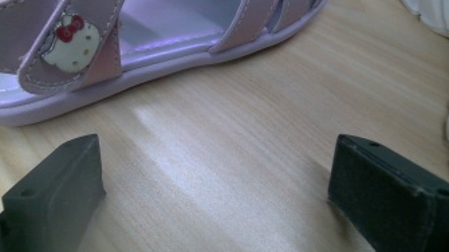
The cartoon cat badge measures 0.5in across.
From the lens, the cartoon cat badge is about 3.0in away.
